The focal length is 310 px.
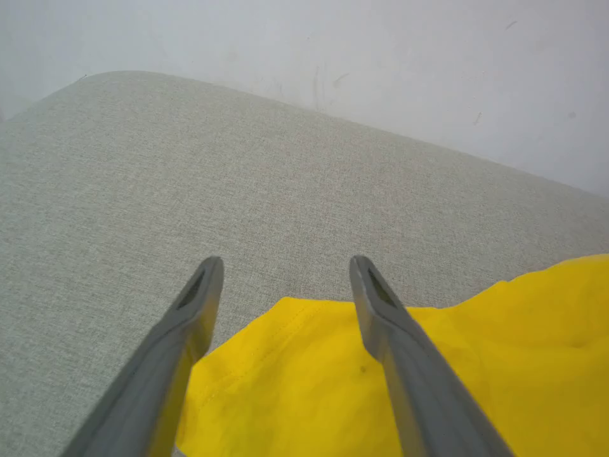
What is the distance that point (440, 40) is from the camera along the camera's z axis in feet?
1.416

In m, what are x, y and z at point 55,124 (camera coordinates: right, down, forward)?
(-0.235, -0.098, 0.283)

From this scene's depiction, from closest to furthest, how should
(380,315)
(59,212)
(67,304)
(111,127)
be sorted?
(380,315) < (67,304) < (59,212) < (111,127)

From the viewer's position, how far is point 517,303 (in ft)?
0.645

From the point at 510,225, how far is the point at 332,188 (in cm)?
16.0

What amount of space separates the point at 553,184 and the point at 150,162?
43.6 cm

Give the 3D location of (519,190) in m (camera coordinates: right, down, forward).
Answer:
(0.225, -0.040, 0.331)

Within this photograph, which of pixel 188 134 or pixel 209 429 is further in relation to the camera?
pixel 188 134

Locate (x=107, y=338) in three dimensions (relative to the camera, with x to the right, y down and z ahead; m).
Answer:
(-0.103, 0.057, 0.161)

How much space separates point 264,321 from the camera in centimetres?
17.3

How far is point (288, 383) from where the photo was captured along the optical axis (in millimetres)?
154

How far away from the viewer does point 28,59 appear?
59.2 centimetres

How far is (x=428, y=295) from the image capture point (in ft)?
0.671

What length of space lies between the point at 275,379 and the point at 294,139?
0.763 ft

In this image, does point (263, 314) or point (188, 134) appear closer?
point (263, 314)

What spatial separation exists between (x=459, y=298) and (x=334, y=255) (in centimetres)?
8.6

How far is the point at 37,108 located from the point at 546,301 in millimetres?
468

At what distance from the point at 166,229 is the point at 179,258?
1.07 inches

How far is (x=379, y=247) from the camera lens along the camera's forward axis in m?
0.226

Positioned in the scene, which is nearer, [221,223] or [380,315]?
[380,315]

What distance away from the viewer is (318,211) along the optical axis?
0.242m

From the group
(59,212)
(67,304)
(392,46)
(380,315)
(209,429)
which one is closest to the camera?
(380,315)

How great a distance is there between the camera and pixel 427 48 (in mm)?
442
